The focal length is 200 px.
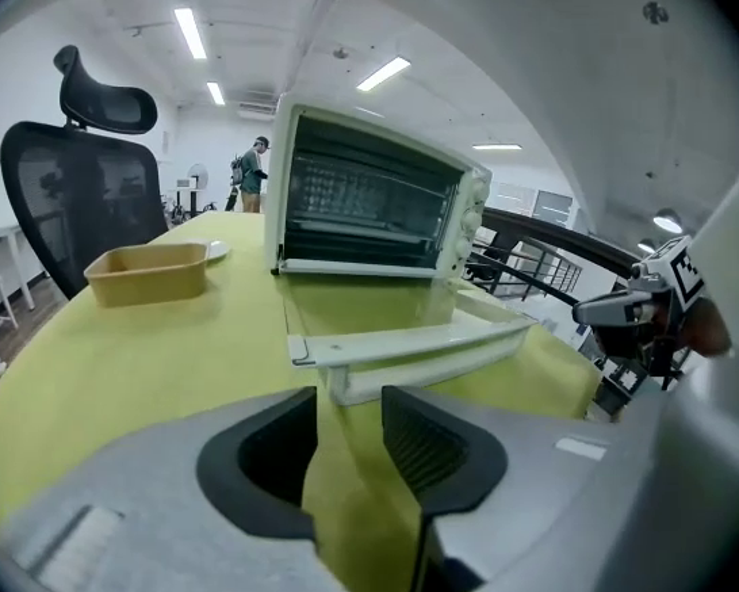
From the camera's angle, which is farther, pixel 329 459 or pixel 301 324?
pixel 301 324

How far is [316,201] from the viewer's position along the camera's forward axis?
316 millimetres

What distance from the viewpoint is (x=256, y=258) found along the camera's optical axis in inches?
15.05

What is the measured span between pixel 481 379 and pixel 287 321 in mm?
236

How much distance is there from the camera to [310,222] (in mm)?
331

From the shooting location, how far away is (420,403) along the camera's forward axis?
90 millimetres

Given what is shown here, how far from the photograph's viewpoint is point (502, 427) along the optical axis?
0.199 ft

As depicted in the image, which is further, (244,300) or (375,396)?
(244,300)

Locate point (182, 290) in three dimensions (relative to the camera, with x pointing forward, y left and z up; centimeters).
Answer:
(19.8, 23.3, 0.5)

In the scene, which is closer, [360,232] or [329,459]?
[329,459]

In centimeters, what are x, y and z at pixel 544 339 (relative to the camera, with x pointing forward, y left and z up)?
(34.1, -35.2, -8.8)

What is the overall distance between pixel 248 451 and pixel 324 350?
0.08 metres

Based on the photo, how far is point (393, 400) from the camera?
101 mm

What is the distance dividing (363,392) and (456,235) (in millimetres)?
376

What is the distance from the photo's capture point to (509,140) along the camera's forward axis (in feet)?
11.45

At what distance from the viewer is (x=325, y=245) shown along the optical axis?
0.37 metres

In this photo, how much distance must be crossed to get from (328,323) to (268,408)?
0.560 ft

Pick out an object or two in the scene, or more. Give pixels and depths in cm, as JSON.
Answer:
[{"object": "handle", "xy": [424, 373], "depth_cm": 18.8}]
